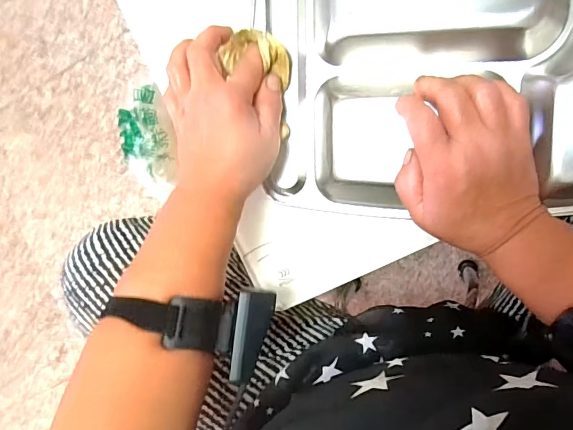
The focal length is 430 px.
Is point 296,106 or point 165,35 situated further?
point 165,35

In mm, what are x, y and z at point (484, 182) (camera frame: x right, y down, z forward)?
(138, -23, 281)

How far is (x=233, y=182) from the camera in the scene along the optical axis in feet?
1.111

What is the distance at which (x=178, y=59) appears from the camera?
360 millimetres

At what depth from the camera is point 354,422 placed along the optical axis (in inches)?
9.62

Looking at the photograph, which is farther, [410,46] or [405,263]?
[405,263]

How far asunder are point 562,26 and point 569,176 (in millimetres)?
118

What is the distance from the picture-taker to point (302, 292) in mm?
396

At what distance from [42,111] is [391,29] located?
2.799ft

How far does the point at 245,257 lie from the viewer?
0.412 metres

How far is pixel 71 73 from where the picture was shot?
936 mm

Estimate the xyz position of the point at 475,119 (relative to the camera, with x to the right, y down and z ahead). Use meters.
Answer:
(0.132, -0.066, 0.280)

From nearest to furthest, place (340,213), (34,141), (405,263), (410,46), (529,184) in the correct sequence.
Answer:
(529,184) → (410,46) → (340,213) → (405,263) → (34,141)

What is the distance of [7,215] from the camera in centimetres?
101.1

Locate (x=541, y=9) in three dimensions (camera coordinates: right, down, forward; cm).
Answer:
(19.3, -15.5, 29.6)

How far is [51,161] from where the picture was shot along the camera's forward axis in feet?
3.189

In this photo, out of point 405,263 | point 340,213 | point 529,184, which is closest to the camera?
point 529,184

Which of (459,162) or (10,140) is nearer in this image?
(459,162)

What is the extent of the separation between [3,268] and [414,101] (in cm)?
102.7

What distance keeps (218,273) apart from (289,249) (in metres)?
0.083

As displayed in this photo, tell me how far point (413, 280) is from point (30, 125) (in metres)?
0.842

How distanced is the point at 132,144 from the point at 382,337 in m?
0.493

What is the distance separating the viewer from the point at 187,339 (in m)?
0.309
